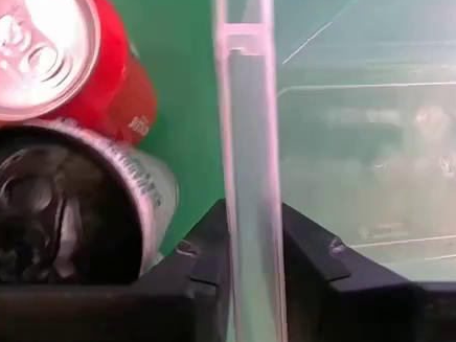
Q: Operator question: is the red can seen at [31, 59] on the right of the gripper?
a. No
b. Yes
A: a
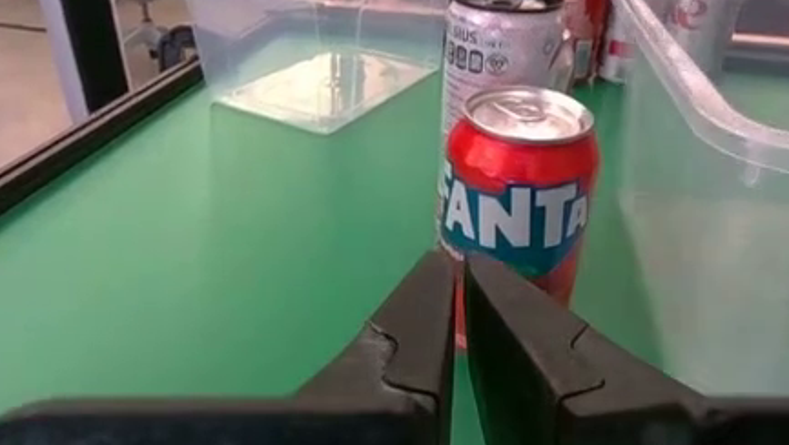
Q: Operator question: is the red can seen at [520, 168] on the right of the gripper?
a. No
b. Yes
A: b
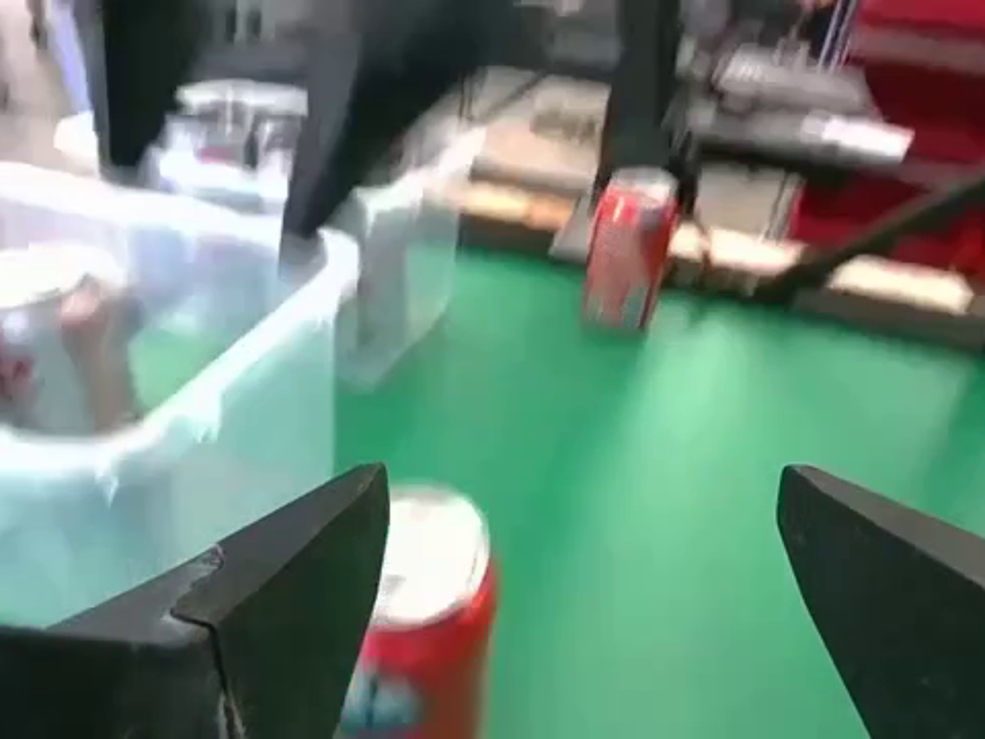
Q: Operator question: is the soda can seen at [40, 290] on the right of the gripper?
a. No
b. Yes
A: a
